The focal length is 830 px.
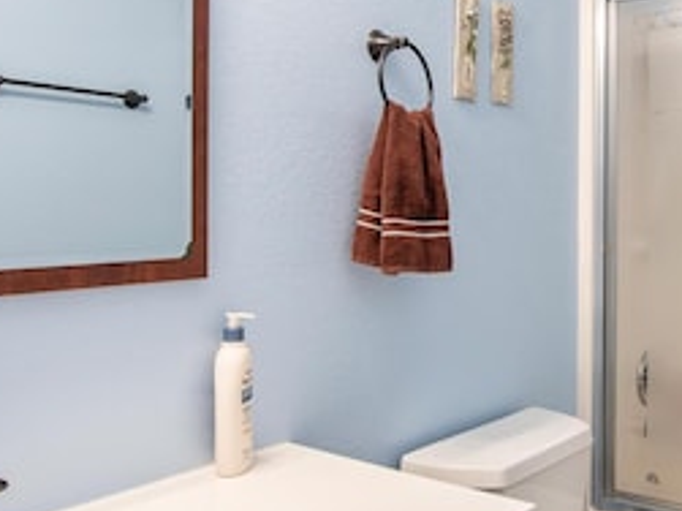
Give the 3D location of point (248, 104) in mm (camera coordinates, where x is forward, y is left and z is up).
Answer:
(1303, 132, 231)

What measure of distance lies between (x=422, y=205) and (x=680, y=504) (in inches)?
46.8

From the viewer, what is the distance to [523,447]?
5.22ft

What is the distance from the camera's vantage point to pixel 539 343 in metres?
1.98

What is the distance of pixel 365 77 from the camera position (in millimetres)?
1474

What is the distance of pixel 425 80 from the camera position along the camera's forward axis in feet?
5.27

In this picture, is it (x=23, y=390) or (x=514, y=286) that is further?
(x=514, y=286)

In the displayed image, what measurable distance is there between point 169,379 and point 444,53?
2.73ft

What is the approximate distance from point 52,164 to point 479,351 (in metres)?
0.99

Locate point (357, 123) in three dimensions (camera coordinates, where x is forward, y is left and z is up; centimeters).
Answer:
(146, -4, 23)

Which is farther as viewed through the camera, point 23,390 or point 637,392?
point 637,392

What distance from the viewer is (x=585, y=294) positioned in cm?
214

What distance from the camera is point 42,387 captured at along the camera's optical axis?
110 centimetres

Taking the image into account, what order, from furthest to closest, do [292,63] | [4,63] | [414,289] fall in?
[414,289]
[292,63]
[4,63]

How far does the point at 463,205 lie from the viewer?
1723 millimetres

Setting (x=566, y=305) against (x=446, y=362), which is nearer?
(x=446, y=362)

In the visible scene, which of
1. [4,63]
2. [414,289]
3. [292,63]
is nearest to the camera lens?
[4,63]

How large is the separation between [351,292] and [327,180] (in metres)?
0.20

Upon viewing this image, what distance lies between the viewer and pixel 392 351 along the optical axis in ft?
5.13

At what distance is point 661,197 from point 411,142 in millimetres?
948

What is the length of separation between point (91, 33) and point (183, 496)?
2.01 feet

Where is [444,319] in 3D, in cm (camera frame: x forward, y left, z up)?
(168, -22, -13)

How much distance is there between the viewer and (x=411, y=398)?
1607 millimetres
